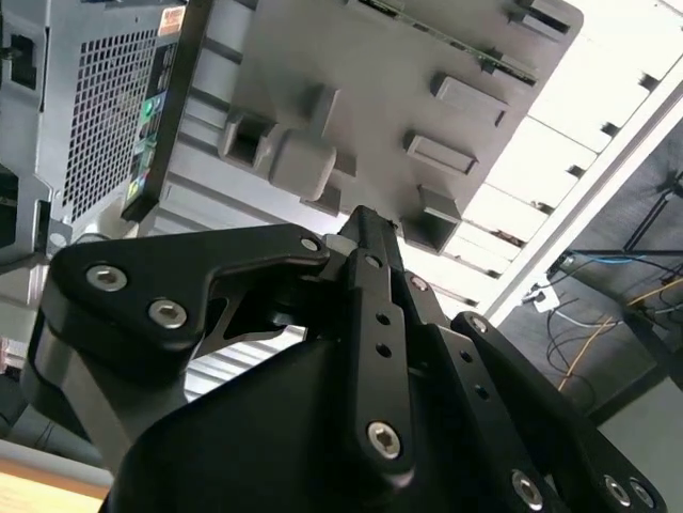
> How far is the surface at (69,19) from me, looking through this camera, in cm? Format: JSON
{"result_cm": 17.3}
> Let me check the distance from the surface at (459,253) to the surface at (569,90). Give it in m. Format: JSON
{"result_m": 0.164}
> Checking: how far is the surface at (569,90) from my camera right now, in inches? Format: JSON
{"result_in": 12.8}
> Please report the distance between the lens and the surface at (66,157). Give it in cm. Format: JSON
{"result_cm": 21.4}
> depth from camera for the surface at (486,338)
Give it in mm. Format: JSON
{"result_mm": 116}
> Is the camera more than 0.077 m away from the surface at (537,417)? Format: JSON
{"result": true}
